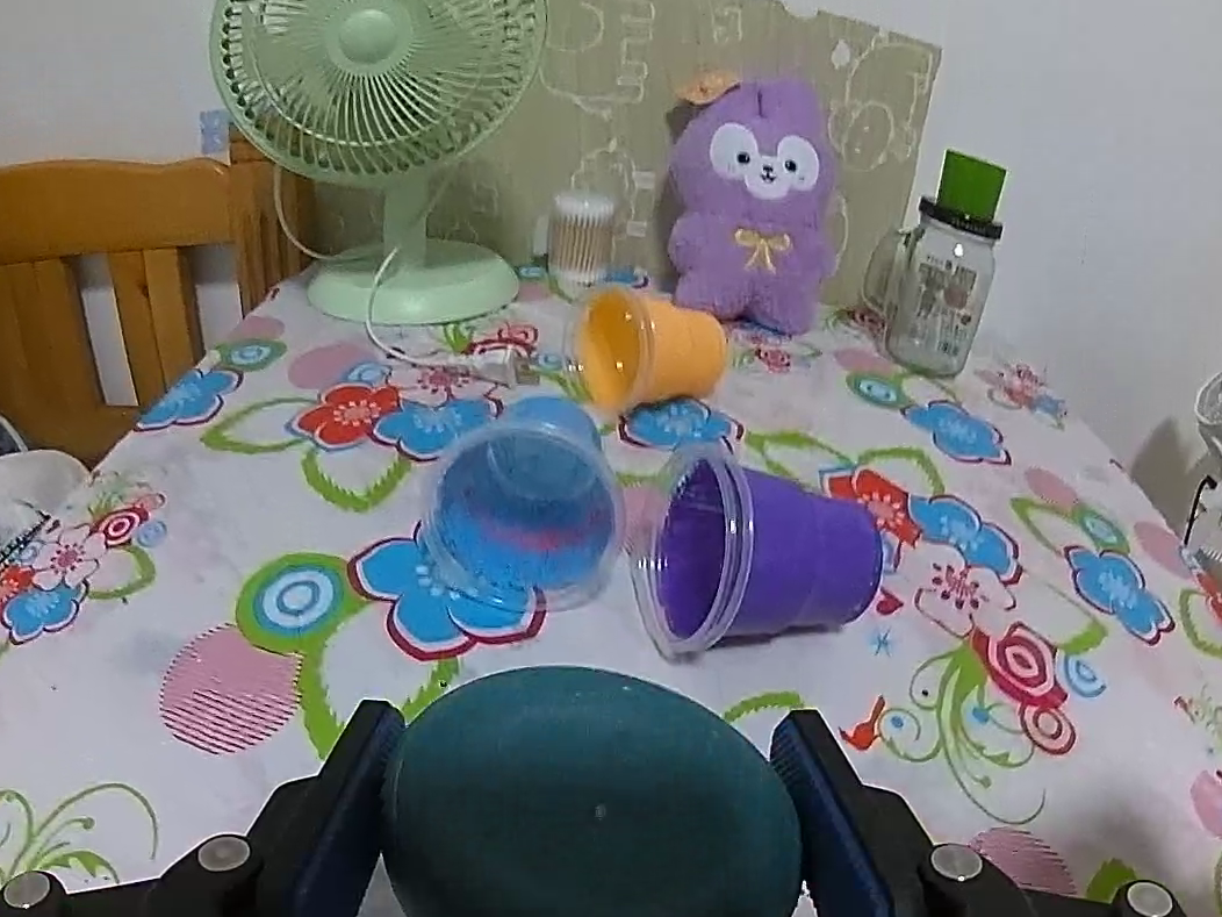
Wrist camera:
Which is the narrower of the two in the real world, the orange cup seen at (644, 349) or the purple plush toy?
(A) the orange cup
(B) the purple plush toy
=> (A)
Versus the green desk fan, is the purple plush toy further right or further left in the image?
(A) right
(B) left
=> (A)
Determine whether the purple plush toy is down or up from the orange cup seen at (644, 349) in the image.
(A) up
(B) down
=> (A)
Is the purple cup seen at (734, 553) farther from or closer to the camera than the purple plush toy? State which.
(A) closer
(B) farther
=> (A)
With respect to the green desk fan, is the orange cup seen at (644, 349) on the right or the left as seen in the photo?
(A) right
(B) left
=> (A)
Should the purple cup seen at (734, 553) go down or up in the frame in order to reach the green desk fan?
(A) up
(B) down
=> (A)
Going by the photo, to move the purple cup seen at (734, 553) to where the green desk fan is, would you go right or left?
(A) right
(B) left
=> (B)
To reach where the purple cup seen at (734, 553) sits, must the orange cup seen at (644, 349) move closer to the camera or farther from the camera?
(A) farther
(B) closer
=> (B)
